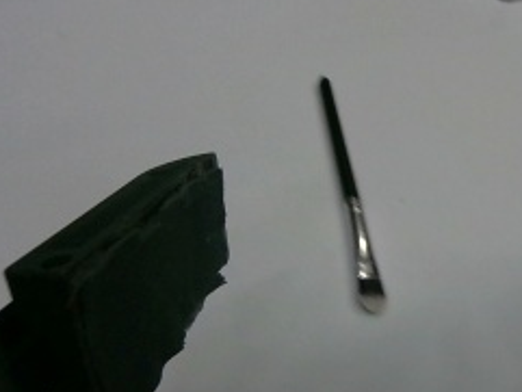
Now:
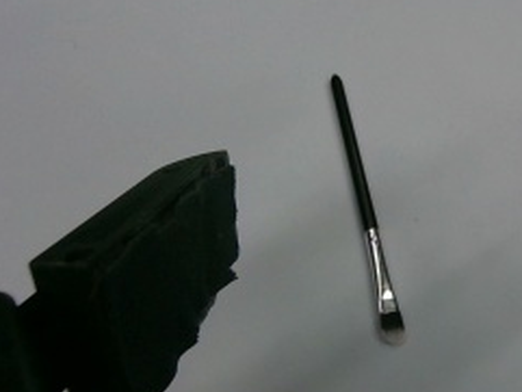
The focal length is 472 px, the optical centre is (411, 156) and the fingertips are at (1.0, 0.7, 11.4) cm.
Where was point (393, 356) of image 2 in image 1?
[371, 325]
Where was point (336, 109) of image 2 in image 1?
[324, 104]
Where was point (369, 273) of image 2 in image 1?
[347, 242]
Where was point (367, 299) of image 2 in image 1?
[345, 267]
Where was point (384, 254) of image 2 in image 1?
[366, 226]
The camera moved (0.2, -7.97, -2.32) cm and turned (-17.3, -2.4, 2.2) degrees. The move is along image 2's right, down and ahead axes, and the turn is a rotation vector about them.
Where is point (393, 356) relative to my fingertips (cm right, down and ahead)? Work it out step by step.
Match in image 1: (371, 325)
Lens distortion: small
Without the rotation = (371, 325) rotated by (17.3, 2.4, -2.2) degrees = (396, 177)
Parallax in y = 177 - 356 = -179 px
Pixels from centre = 177 - 156 = 21 px
Depth = (focal length * move down - pixels from centre * move ahead) / parallax = (472 * (-7.97) - 21 * (-2.32)) / (-179) = (-3761.84 - (-48.72)) / (-179) = -3713.12 / (-179) = 20.7 cm
Right of the camera = (x - centre x) * depth / focal length = (393 - 411) * 20.7 / 472 = -0.8 cm
Down from the camera = (y - centre y) * depth / focal length = (356 - 156) * 20.7 / 472 = 8.8 cm
Offset = (right, down, depth) - fingertips = (-0.8, 8.8, 20.7) - (1.0, 0.7, 11.4) = (-1.8, 8.1, 9.3) cm
Between the fingers? no
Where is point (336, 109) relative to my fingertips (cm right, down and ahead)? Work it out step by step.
Match in image 1: (324, 104)
Lens distortion: small
Without the rotation = (324, 104) rotated by (17.3, 2.4, -2.2) degrees = (333, -46)
Parallax in y = -46 - 109 = -155 px
Pixels from centre = -46 - 156 = -202 px
Depth = (focal length * move down - pixels from centre * move ahead) / parallax = (472 * (-7.97) - (-202) * (-2.32)) / (-155) = (-3761.84 - 468.64) / (-155) = -4230.48 / (-155) = 27.3 cm
Right of the camera = (x - centre x) * depth / focal length = (336 - 411) * 27.3 / 472 = -4.3 cm
Down from the camera = (y - centre y) * depth / focal length = (109 - 156) * 27.3 / 472 = -2.7 cm
Offset = (right, down, depth) - fingertips = (-4.3, -2.7, 27.3) - (1.0, 0.7, 11.4) = (-5.3, -3.4, 15.9) cm
Between the fingers? no
